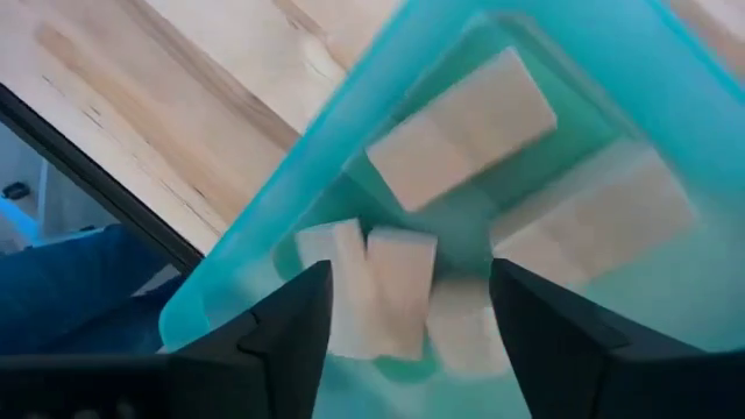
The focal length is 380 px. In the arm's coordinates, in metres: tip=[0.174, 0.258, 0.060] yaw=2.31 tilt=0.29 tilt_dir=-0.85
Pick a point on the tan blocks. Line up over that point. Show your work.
Tan blocks: at (461, 128)
Where the gripper would land: (446, 202)
Offset right in the picture ≈ 0.007 m
Offset up in the picture ≈ 0.037 m
Picture right, in the arm's axes = (cos(yaw), sin(yaw)) = (cos(2.31), sin(2.31)) = (-0.674, 0.739)
Picture up, in the arm's axes = (-sin(yaw), cos(yaw)) = (-0.739, -0.674)
Move = offset right × picture right + offset up × picture up = 0.007 × (-0.674, 0.739) + 0.037 × (-0.739, -0.674) = (-0.032, -0.020) m
Goal = tip + move = (0.174, 0.258) + (-0.032, -0.020) = (0.142, 0.238) m
Distance to move = √((-0.032)² + (-0.020)²) = 0.038 m
Lined up before the move (within 0.02 m)? 0.038 ≥ 0.02, so no
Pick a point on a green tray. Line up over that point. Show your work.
Green tray: at (232, 291)
Where the gripper would land: (446, 202)
Offset right in the picture ≈ -0.116 m
Offset up in the picture ≈ -0.062 m
Picture right, in the arm's axes = (cos(yaw), sin(yaw)) = (cos(2.31), sin(2.31)) = (-0.674, 0.739)
Picture up, in the arm's axes = (-sin(yaw), cos(yaw)) = (-0.739, -0.674)
Move = offset right × picture right + offset up × picture up = -0.116 × (-0.674, 0.739) + (-0.062) × (-0.739, -0.674) = (0.124, -0.044) m
Goal = tip + move = (0.174, 0.258) + (0.124, -0.044) = (0.298, 0.214) m
Distance to move = √(0.124² + (-0.044)²) = 0.132 m
Lined up before the move (within 0.02 m)? 0.132 ≥ 0.02, so no
